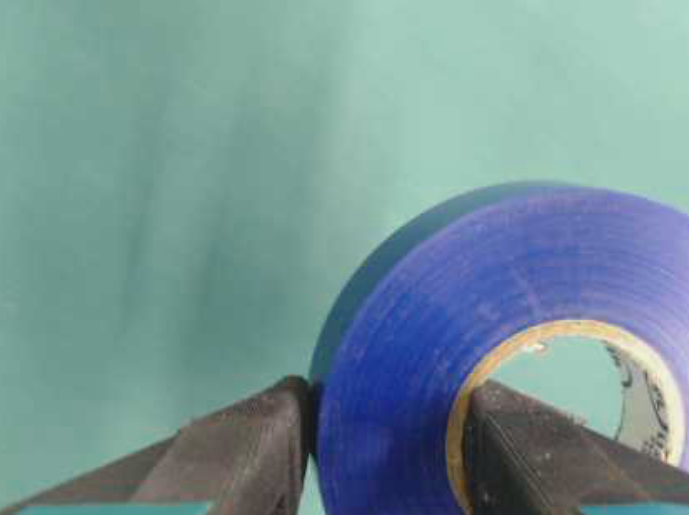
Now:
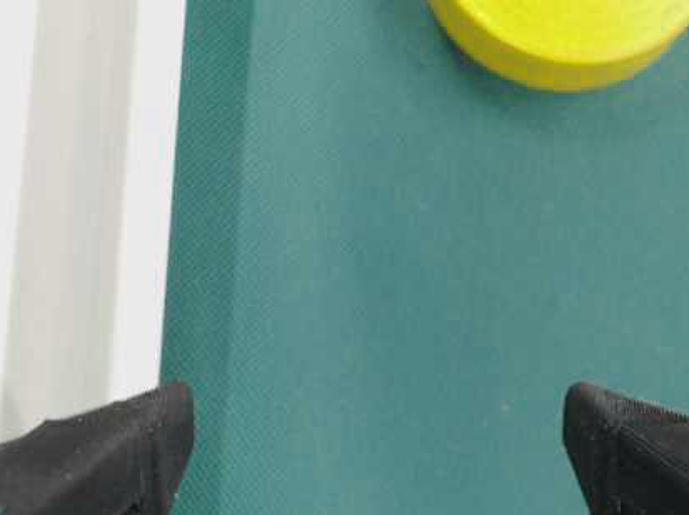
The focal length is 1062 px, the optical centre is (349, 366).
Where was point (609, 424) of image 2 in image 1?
on the gripper
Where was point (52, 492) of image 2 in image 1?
on the gripper
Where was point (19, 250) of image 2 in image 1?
out of view
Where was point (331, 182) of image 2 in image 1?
out of view
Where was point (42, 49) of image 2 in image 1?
out of view
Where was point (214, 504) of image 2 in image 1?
out of view
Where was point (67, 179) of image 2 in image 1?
out of view
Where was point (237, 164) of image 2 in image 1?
out of view
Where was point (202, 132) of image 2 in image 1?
out of view
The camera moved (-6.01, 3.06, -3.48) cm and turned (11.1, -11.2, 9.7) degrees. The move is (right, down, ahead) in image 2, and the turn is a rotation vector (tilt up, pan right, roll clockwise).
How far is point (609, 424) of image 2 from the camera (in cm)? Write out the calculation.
In image 1: it moves with the camera, so can't triangulate
Depth by eye ≈ 14.4 cm
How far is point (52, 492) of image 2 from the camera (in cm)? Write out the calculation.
In image 1: it moves with the camera, so can't triangulate
Depth by eye ≈ 11.1 cm
